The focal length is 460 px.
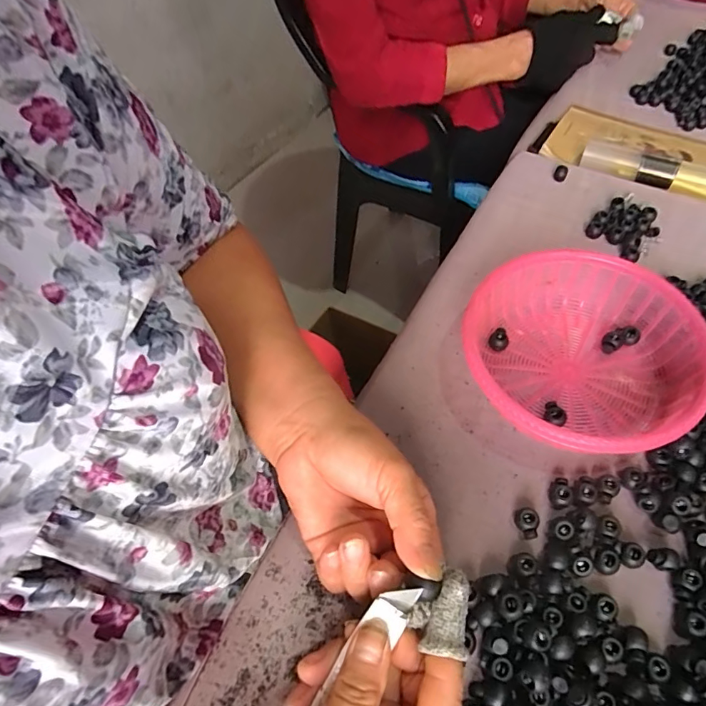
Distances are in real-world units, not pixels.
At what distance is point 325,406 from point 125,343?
0.344ft

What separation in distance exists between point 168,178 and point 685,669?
401 millimetres

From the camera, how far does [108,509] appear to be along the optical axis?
0.20 metres

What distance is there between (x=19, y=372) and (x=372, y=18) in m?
0.65

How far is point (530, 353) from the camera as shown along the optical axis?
0.36 m

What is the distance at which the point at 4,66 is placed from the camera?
200 mm

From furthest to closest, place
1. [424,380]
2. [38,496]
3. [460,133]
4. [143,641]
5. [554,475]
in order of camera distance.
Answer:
[460,133]
[424,380]
[554,475]
[143,641]
[38,496]

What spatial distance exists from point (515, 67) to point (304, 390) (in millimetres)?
610

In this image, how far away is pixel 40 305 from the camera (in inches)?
7.60

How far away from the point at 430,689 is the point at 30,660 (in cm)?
15.5

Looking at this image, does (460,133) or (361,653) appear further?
(460,133)

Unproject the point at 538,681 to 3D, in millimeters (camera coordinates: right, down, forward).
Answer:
(96, 170, 210)

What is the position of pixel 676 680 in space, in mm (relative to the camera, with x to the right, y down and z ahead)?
(175, 177, 211)

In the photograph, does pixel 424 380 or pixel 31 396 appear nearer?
pixel 31 396

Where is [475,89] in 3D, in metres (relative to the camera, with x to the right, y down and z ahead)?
(0.192, -0.388, 0.733)

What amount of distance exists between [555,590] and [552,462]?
0.09 m

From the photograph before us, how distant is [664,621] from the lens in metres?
0.24

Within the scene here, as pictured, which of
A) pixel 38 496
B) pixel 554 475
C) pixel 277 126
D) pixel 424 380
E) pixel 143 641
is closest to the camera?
pixel 38 496

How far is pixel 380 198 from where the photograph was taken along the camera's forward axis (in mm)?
944

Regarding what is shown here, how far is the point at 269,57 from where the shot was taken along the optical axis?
155.6cm

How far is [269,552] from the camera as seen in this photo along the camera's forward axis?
0.954 feet

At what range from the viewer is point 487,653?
0.768 feet
